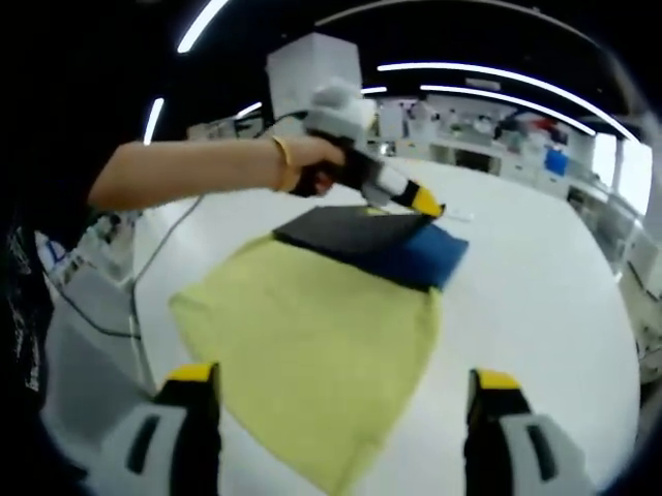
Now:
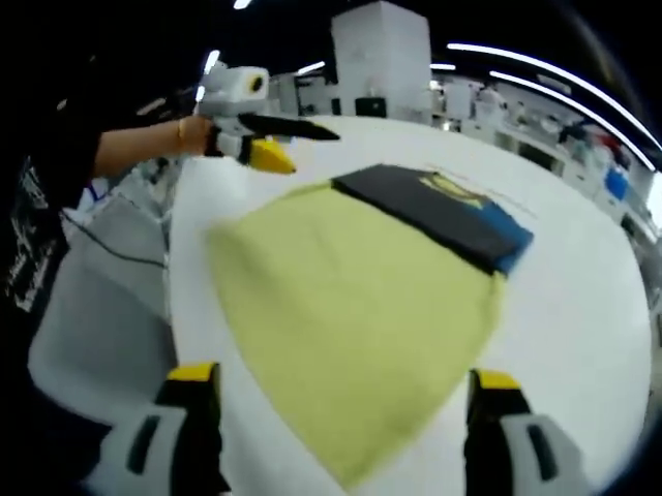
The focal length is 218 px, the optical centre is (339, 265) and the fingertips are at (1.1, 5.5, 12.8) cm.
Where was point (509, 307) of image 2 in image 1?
[448, 319]
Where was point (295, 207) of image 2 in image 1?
[245, 263]
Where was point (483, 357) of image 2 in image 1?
[429, 369]
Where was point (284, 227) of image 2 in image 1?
[237, 285]
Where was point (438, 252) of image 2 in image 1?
[373, 283]
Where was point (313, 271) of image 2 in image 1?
[268, 320]
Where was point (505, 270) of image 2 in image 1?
[440, 284]
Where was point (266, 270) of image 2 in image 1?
[228, 325]
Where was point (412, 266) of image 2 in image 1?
[351, 300]
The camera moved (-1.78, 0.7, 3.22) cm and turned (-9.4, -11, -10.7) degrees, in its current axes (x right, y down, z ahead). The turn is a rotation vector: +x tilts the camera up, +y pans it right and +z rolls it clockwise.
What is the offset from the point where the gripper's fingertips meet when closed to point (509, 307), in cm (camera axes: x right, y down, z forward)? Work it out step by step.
Same point in image 1: (448, 319)
Lens distortion: too large to triangulate
Estimated depth ≈ 16.7 cm
Right of the camera ≈ 17.2 cm
Down from the camera ≈ 4.3 cm
Offset = (right, down, depth) - fingertips = (17.2, 4.3, 16.7) - (1.1, 5.5, 12.8) = (16.1, -1.2, 3.9) cm
Between the fingers? no
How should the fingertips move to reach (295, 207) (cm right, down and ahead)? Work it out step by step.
Same point in image 1: (245, 263)
Lens distortion: small
Corrected for the turn = (245, 263) rotated by (9.4, 11, 10.7) degrees = (295, 215)
Shift in y = 215 - 207 = 8 px, too small to triangulate
Estimated depth ≈ 33.3 cm
Right of the camera ≈ -7.0 cm
Down from the camera ≈ -9.3 cm
Offset = (right, down, depth) - fingertips = (-7.0, -9.3, 33.3) - (1.1, 5.5, 12.8) = (-8.1, -14.8, 20.5) cm
Between the fingers? no
